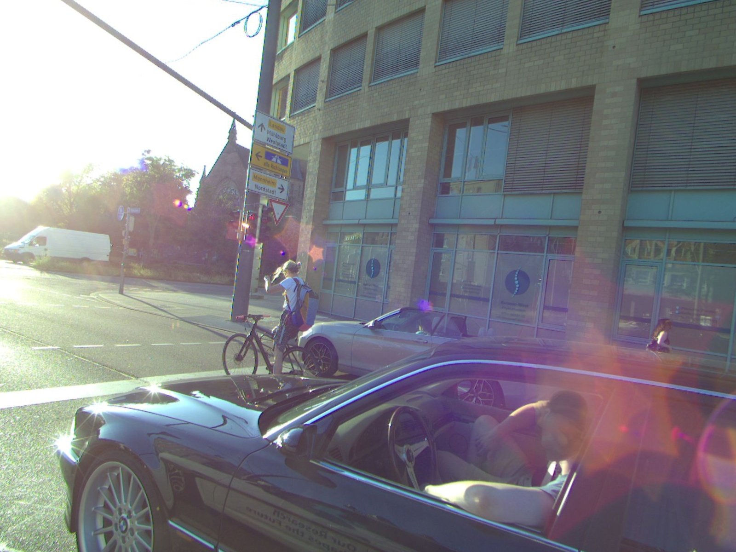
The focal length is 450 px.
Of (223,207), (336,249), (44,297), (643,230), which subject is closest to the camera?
(643,230)

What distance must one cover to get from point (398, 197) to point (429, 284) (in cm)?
349

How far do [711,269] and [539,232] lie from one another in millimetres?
3878

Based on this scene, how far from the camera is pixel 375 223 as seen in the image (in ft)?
53.8

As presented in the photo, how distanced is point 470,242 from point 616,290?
466cm

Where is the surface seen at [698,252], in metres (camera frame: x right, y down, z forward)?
(8.82, -0.60, 12.58)

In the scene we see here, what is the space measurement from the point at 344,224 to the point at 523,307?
24.8 ft

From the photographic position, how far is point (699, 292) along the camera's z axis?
1072cm

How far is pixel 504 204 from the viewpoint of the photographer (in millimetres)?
13477

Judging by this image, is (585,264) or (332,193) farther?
(332,193)

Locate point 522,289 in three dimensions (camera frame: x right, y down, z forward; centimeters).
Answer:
(433, 38, 1297)

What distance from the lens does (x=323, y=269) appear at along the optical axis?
61.6 ft

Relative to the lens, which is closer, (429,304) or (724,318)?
(724,318)

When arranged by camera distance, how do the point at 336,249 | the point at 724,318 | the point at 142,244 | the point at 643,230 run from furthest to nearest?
the point at 142,244 > the point at 336,249 > the point at 643,230 > the point at 724,318

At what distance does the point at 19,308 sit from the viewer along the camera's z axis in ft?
34.9

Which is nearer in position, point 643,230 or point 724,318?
point 724,318

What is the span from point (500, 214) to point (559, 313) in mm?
3198

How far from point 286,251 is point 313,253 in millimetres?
46192

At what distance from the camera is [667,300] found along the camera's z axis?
11.0 meters

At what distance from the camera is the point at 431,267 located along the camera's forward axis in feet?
48.9

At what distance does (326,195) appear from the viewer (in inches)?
736

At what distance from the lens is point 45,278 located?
20.8 m

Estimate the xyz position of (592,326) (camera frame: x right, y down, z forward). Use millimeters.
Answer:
(5394, 1189, 11168)
